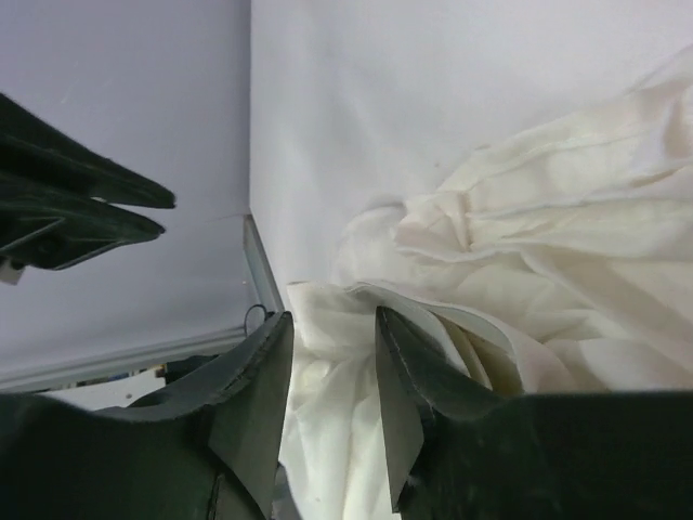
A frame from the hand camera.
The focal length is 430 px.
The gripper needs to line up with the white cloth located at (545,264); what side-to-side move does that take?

Just about 5.9 cm right.

